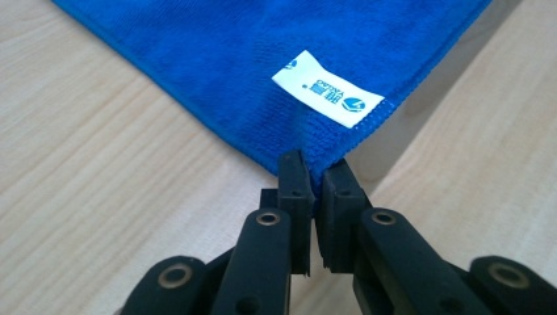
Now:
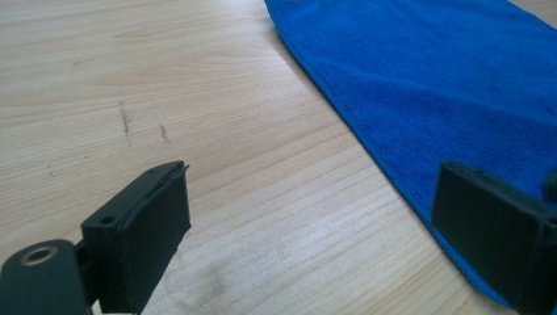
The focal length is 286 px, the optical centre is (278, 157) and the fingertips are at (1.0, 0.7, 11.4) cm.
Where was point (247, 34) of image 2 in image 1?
[10, 4]
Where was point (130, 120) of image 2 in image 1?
out of view
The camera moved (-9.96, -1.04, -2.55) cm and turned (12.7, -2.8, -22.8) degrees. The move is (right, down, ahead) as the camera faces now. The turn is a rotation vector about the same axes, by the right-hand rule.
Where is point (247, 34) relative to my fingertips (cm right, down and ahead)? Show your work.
Same point in image 1: (10, 4)
Lens distortion: small
With the camera's turn undone = (10, 4) rotated by (-12.7, 2.8, 22.8) degrees = (119, 7)
Shift in x = 119 − 247 = -128 px
Pixels from centre = 119 − 278 = -159 px
Depth = (focal length × move right − pixels from centre × move ahead) / shift = (286 × (-9.96) − (-159) × (-2.55)) / (-128) = (-2848.56 − 405.45) / (-128) = -3254.01 / (-128) = 25.4 cm
Right of the camera = (x − centre x) × depth / focal length = (247 − 278) × 25.4 / 286 = -2.8 cm
Down from the camera = (y − centre y) × depth / focal length = (34 − 157) × 25.4 / 286 = -10.9 cm
Offset = (right, down, depth) − fingertips = (-2.8, -10.9, 25.4) − (1.0, 0.7, 11.4) = (-3.8, -11.6, 14.0) cm
If I closed now, would that point be between the fingertips? no
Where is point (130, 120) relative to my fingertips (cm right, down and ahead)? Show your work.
Same point in image 1: out of view, so can't triangulate
Estimated depth ≈ 18.5 cm
Right of the camera ≈ -9.7 cm
Down from the camera ≈ -2.5 cm
Offset = (right, down, depth) − fingertips = (-9.7, -2.5, 18.5) − (1.0, 0.7, 11.4) = (-10.7, -3.2, 7.1) cm
If I closed now, would that point be between the fingertips? no
